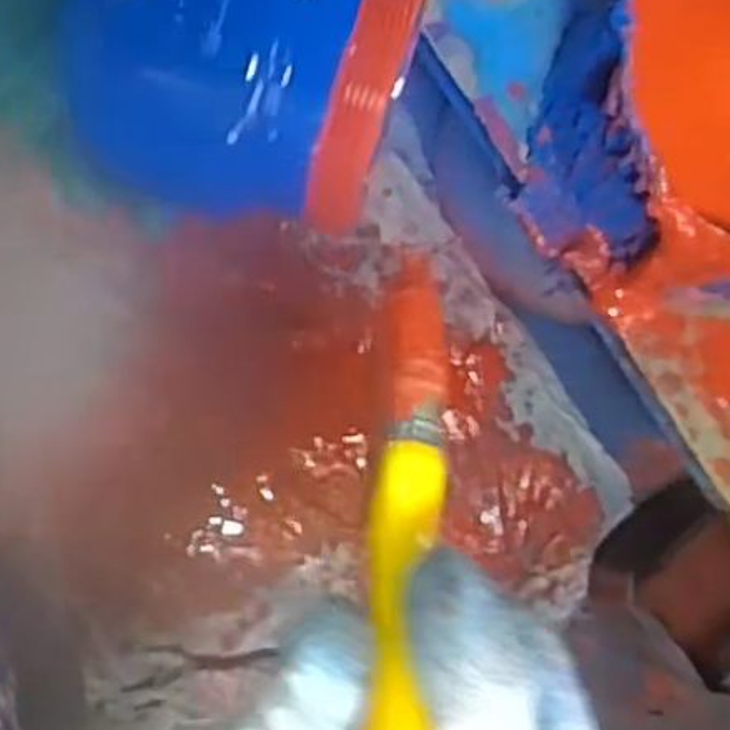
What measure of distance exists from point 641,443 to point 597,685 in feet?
0.511

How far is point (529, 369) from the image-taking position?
71.2 centimetres

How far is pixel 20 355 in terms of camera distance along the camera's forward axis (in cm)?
65.4

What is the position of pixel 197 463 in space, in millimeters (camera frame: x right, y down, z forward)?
(-106, 60, 666)

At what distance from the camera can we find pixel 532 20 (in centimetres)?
50.0

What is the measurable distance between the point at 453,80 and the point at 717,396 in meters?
0.184

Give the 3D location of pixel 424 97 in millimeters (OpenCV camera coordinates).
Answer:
(38, -174, 673)

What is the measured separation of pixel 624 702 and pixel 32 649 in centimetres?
37.4

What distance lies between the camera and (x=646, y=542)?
2.227ft

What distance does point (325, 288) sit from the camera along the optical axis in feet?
2.300

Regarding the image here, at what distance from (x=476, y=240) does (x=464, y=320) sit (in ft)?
0.174

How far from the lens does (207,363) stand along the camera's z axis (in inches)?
26.83

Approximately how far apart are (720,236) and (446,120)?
29.5 centimetres

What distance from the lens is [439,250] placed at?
2.305 ft

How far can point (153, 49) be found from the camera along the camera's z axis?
10.43 inches

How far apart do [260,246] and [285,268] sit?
0.072 feet

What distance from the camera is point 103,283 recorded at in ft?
2.194

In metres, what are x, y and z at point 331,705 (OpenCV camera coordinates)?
(-0.007, 0.063, 0.208)
